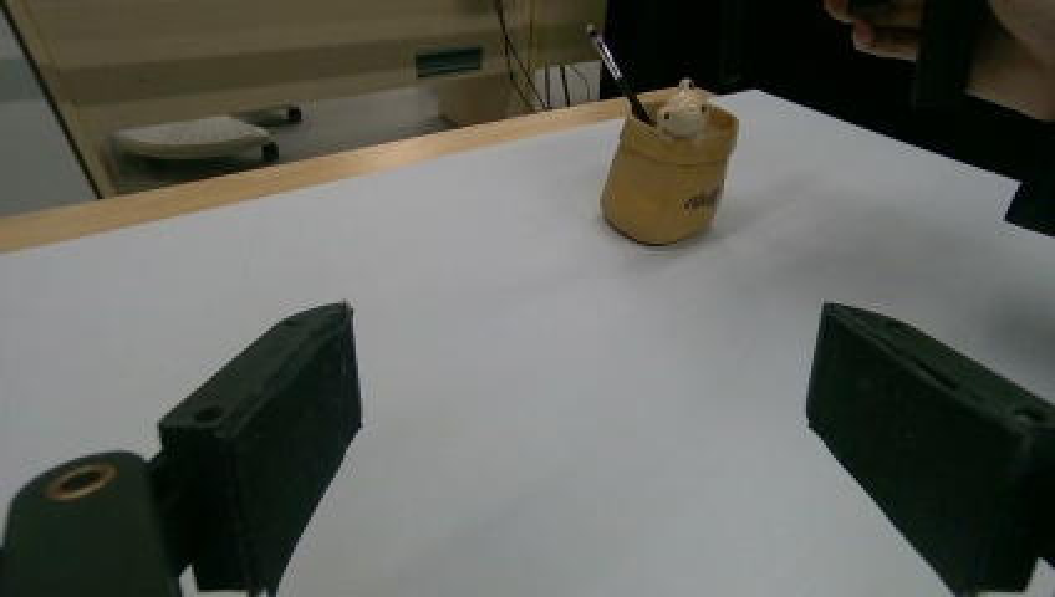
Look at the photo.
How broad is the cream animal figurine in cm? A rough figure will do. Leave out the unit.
3

